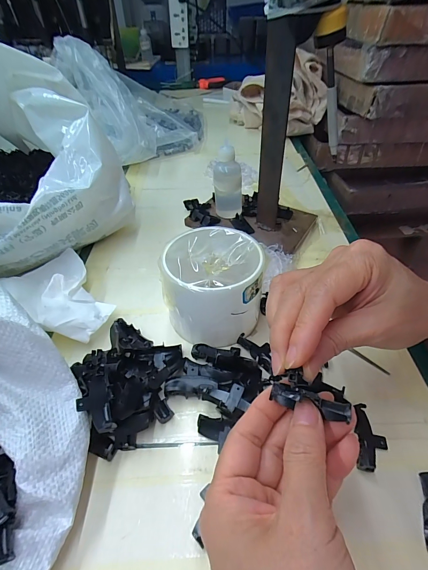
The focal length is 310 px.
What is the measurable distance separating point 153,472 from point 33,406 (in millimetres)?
88

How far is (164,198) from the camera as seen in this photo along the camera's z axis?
0.480 meters

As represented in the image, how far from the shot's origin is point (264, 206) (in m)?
0.377

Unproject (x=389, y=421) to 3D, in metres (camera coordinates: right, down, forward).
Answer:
(0.128, 0.100, 0.225)

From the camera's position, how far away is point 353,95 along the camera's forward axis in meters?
0.572

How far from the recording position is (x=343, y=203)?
23.06 inches

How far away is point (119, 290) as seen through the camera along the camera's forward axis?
330mm

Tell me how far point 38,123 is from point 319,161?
502 mm

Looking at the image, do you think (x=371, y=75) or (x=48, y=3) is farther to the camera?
(x=48, y=3)

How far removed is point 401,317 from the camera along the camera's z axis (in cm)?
17.7

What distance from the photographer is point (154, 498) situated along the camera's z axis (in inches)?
7.66

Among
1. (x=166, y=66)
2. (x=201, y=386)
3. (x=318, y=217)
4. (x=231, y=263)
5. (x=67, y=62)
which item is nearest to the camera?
(x=201, y=386)

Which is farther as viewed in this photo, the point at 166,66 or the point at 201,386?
the point at 166,66

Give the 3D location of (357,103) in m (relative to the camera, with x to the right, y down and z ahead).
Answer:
(0.264, -0.336, 0.569)

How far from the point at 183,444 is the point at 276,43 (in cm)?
33.7

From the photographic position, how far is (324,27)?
25.8cm

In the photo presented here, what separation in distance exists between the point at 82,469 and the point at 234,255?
185 mm

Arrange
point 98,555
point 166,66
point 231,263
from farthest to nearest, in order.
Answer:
point 166,66 > point 231,263 > point 98,555

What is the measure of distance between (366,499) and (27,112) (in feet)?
1.574

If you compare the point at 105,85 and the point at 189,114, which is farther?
the point at 189,114

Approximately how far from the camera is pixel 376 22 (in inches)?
19.18

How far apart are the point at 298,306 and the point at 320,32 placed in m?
0.247

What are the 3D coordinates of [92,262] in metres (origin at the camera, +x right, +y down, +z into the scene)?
(-0.143, -0.026, 0.364)
